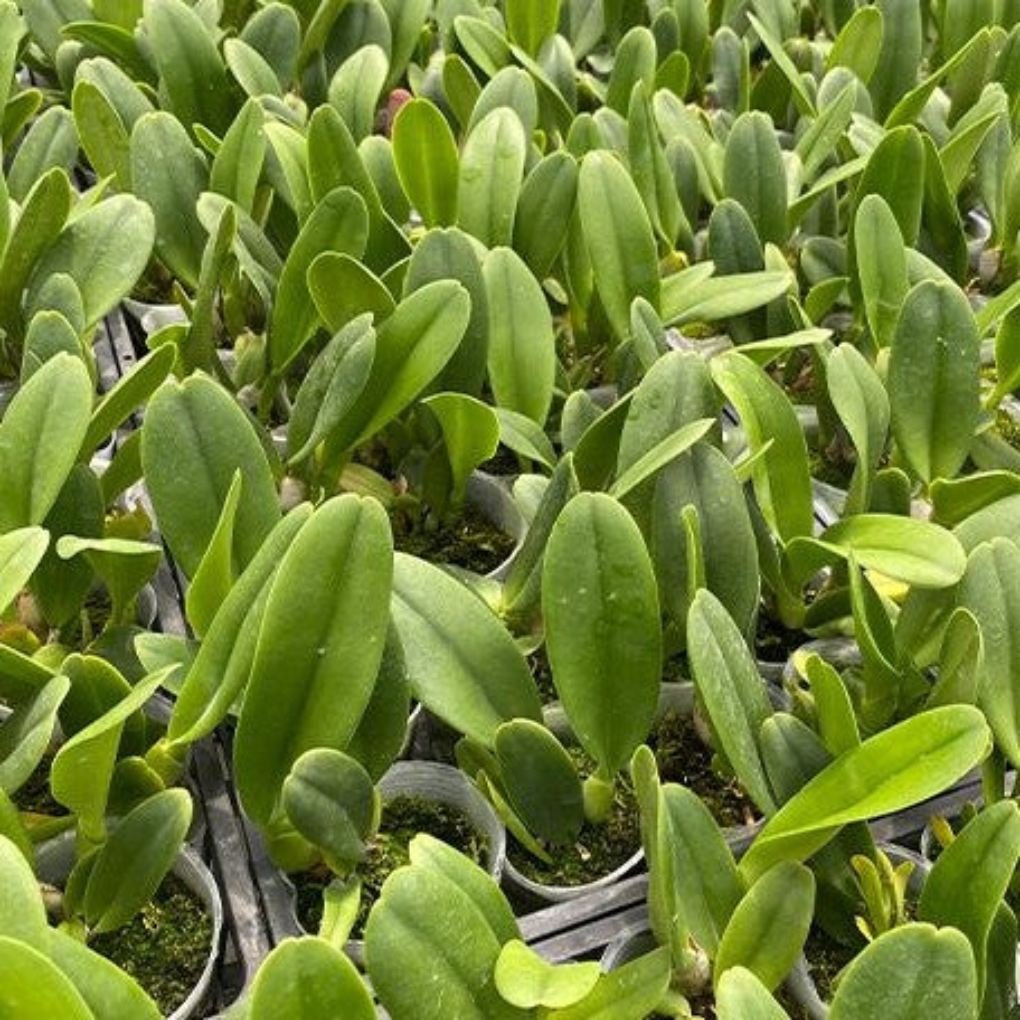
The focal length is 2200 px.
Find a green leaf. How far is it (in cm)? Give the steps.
Pixel: (316, 647)
Opposite edges: (256, 819), (365, 499)
Apparent size = √((365 − 256)² + (819 − 499)²) = 338 px
Real size ≈ 11.3 cm
Depth = focal length × real size / apparent size = 2200 × 11.3 / 338 = 73.6 cm
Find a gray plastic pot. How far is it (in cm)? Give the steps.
Pixel: (567, 734)
Opposite edges: (540, 902), (692, 685)
Apparent size = √((692 − 540)² + (902 − 685)²) = 265 px
Real size ≈ 10.1 cm
Depth = focal length × real size / apparent size = 2200 × 10.1 / 265 = 83.8 cm
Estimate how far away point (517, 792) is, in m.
0.789
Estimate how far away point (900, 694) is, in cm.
82.3
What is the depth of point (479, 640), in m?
0.791
